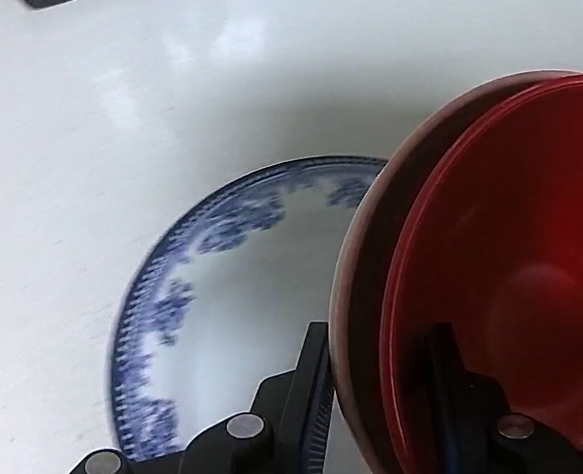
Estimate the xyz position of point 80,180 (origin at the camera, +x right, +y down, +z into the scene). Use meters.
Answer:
(-0.123, -0.030, 0.258)

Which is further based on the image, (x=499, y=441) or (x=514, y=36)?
(x=514, y=36)

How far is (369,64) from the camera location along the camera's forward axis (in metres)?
0.287

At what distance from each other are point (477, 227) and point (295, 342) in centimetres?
11.8

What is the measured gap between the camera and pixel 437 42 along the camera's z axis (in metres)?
0.296

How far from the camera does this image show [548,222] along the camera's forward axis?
134 mm

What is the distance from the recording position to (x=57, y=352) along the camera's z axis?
0.225m

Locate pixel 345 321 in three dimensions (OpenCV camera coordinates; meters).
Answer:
(0.011, 0.017, 0.096)

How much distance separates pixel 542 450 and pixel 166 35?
31.0 centimetres

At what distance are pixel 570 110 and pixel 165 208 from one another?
0.666ft

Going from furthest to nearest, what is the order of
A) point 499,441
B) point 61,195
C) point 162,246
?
point 61,195
point 162,246
point 499,441

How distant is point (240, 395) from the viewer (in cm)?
21.1

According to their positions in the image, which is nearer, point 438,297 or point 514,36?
point 438,297

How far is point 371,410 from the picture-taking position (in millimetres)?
93

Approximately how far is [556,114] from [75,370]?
0.776 ft

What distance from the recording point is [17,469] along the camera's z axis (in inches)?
7.99

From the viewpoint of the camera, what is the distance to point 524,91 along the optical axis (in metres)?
0.094

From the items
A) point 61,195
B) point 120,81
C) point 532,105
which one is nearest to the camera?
point 532,105

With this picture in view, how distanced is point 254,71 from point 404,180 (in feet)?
0.691

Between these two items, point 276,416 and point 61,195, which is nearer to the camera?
point 276,416

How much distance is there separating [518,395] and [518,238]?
5.2 centimetres

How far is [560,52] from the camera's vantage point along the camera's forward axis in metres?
0.301

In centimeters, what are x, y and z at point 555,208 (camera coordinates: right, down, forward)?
(8.1, -0.8, 13.1)
